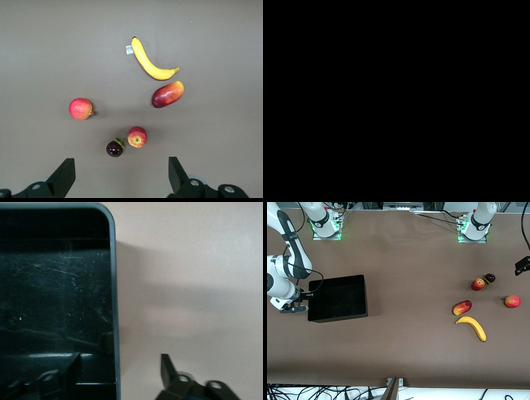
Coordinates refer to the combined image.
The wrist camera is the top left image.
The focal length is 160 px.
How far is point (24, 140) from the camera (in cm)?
62.5
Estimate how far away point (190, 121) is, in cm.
58.9
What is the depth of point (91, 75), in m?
0.573
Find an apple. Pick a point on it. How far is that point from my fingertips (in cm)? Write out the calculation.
Where the fingertips would meet: at (122, 161), depth ≈ 16.4 cm
Apple: at (137, 137), depth ≈ 54.6 cm
Forward = object depth - fingertip depth = 54.6 - 16.4 = 38.2 cm
Right of the fingertips ≈ 2.6 cm
Down from the fingertips ≈ 6.2 cm
Straight-line distance = sqrt(forward^2 + right^2 + down^2) = sqrt(38.2^2 + 2.6^2 + 6.2^2) = 38.8 cm
